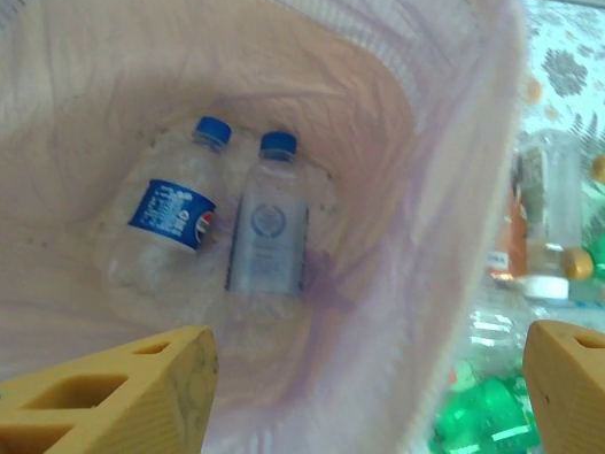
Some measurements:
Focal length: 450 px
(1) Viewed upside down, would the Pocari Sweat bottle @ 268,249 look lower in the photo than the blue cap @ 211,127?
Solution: no
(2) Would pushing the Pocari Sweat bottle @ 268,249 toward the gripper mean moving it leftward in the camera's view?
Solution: no
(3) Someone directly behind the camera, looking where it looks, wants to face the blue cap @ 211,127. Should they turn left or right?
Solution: left
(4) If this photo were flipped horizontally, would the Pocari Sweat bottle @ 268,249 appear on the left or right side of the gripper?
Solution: right
